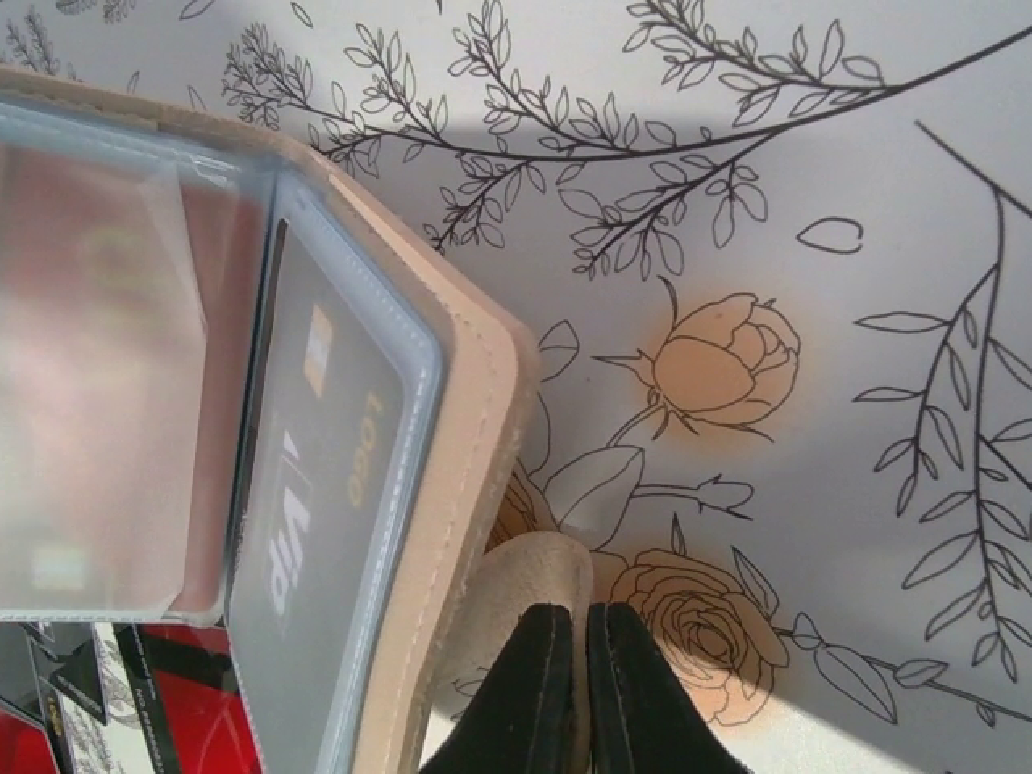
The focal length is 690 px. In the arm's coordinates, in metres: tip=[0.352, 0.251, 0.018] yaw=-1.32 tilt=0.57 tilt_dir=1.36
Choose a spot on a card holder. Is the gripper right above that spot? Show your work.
Card holder: at (213, 382)
Where the gripper would land: (619, 611)
Gap right in the image ≈ -0.068 m
Gap up in the image ≈ 0.032 m
Image right, in the arm's axes = (cos(yaw), sin(yaw)) = (cos(-1.32), sin(-1.32)) = (0.248, -0.969)
Image up, in the arm's axes = (-sin(yaw), cos(yaw)) = (0.969, 0.248)
Move = gap right * image right + gap up * image up = -0.068 * (0.248, -0.969) + 0.032 * (0.969, 0.248) = (0.014, 0.074) m
Target = tip + move = (0.352, 0.251) + (0.014, 0.074) = (0.366, 0.325) m
Distance to move = sqrt(0.014^2 + 0.074^2) = 0.075 m
Lined up (within 0.02 m)? 0.075 >= 0.02, so no
